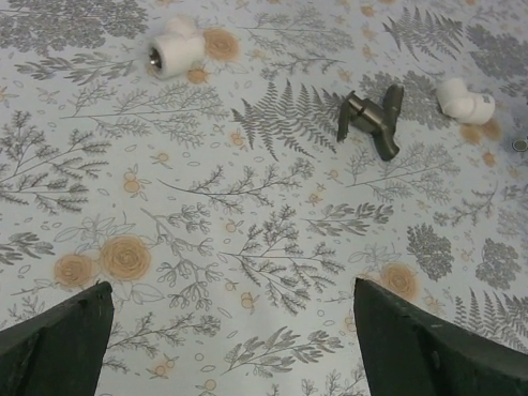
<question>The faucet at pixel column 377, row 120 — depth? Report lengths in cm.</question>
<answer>The depth of the faucet at pixel column 377, row 120 is 45.4 cm.</answer>
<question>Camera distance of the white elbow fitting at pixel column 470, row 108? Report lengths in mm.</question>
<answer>Seen from the camera, the white elbow fitting at pixel column 470, row 108 lies at a depth of 505 mm.</answer>
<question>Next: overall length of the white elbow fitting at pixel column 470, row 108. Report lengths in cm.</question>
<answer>The length of the white elbow fitting at pixel column 470, row 108 is about 7.4 cm.</answer>
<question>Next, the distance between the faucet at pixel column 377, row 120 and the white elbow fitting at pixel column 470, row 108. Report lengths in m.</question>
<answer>A straight line from the faucet at pixel column 377, row 120 to the white elbow fitting at pixel column 470, row 108 would be 0.143 m long.</answer>
